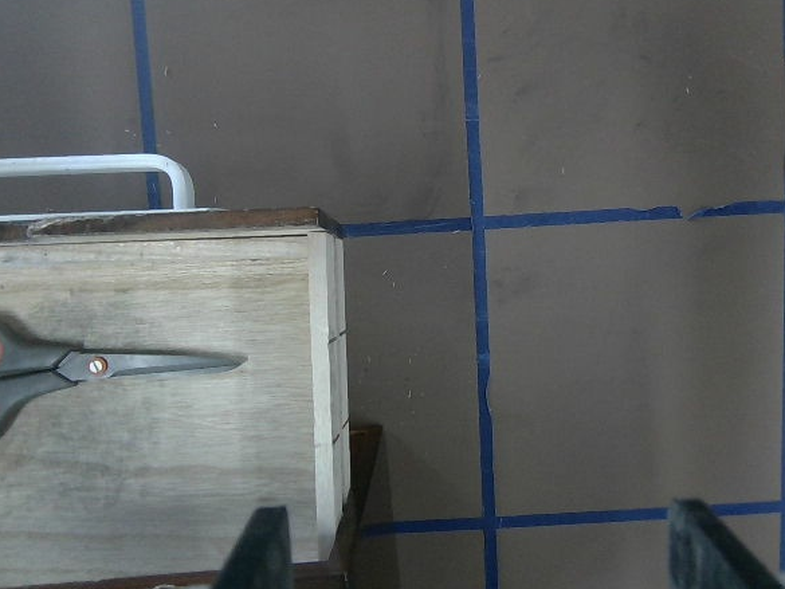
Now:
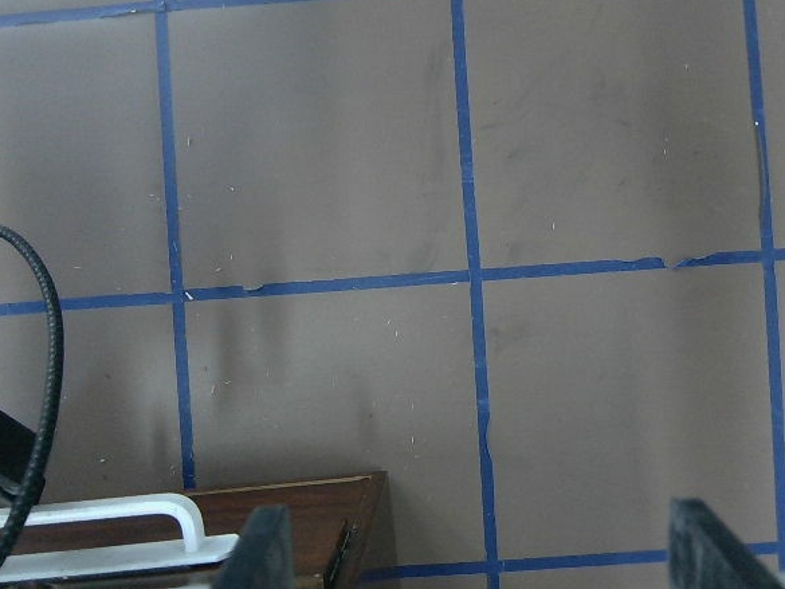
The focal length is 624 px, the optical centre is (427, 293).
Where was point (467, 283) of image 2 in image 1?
[469, 232]
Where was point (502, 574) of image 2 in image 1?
[499, 531]
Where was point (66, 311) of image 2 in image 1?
hidden
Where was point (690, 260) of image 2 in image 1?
[708, 210]
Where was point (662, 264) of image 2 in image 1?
[677, 214]
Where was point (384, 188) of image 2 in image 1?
[381, 126]
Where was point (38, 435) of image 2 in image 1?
moved
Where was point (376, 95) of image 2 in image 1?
[373, 22]
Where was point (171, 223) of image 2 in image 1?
hidden
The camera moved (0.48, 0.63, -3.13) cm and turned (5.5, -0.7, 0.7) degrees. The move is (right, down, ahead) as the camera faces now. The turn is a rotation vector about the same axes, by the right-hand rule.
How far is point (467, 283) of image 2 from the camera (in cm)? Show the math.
Match in image 1: (469, 232)
Lens distortion: small
With the camera's turn undone = (469, 232) rotated by (-5.5, 0.7, -0.7) degrees = (476, 292)
Disparity in x = 476 - 467 = 9 px, too small to triangulate
Depth ≈ 50.6 cm
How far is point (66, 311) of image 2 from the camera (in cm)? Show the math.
Match in image 1: hidden, so can't triangulate
Depth ≈ 51.0 cm
